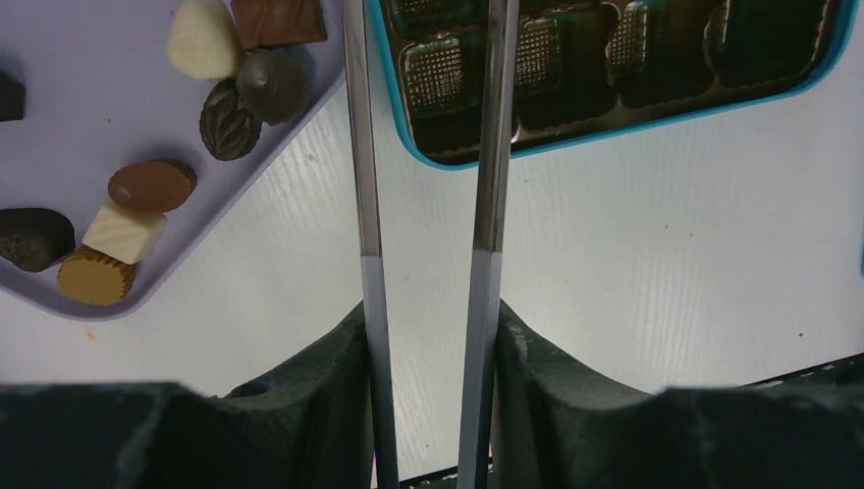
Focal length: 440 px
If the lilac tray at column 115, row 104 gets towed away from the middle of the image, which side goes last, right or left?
right

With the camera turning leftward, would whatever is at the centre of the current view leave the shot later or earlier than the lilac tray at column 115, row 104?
earlier

